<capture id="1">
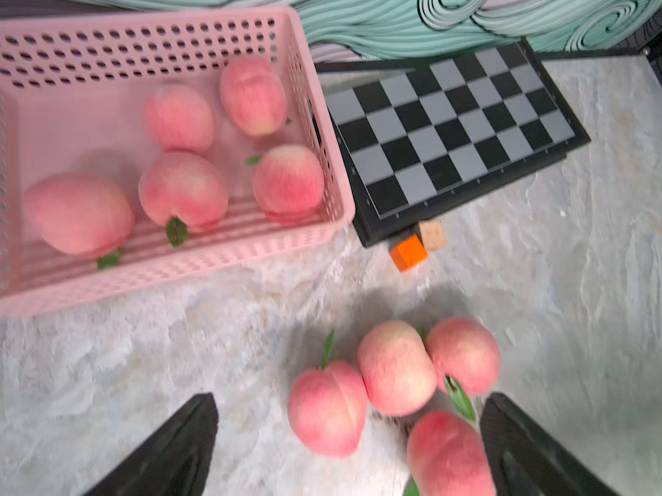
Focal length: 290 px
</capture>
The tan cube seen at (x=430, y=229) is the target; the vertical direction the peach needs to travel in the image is up.
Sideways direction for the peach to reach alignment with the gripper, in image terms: left.
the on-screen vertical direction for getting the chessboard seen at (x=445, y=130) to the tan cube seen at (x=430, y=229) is down
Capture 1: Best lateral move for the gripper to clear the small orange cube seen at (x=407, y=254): left.
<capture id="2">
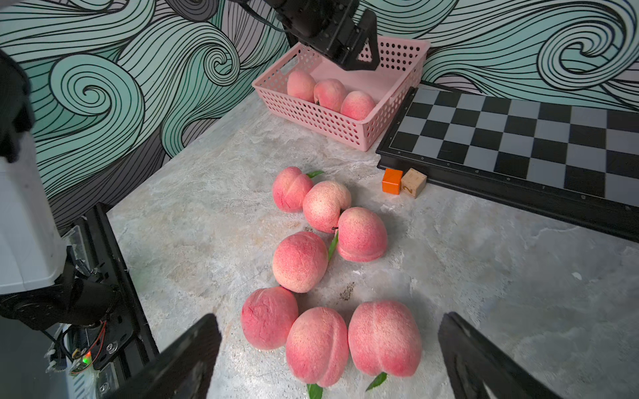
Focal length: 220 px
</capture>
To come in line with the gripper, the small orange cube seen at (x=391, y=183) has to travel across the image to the left.
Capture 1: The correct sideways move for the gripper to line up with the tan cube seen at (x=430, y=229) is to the right.
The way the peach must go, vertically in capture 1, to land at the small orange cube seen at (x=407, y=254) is up.
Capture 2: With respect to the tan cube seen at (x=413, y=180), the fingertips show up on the left side of the frame.
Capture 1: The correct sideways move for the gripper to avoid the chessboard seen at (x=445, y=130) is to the left.
